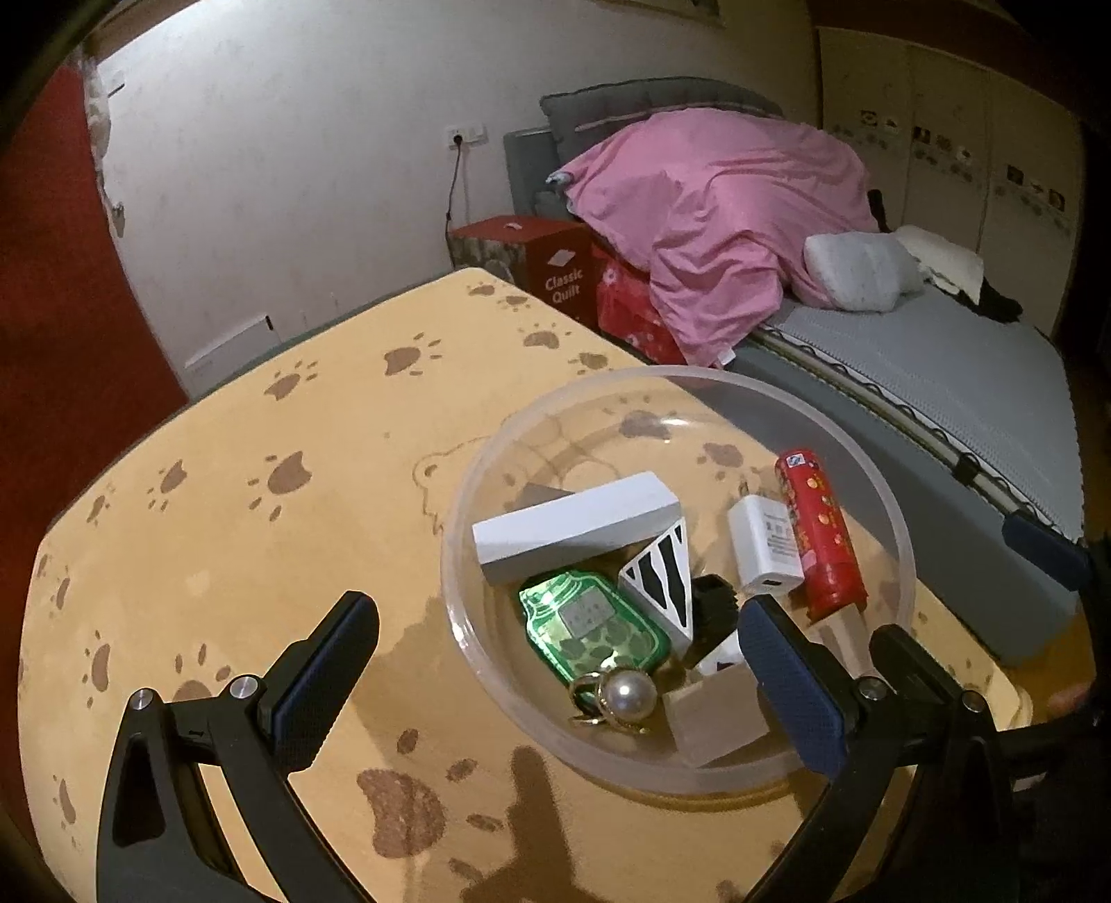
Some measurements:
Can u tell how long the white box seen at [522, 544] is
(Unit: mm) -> I'd put the white box seen at [522, 544] at 89 millimeters.
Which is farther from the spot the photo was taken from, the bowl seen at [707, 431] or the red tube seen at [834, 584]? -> Farther: the bowl
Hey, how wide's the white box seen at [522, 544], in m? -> Probably around 0.029 meters.
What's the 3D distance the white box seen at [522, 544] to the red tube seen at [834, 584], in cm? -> approx 13.8 centimeters
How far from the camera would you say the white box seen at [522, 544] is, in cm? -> Approximately 17.6 centimeters.
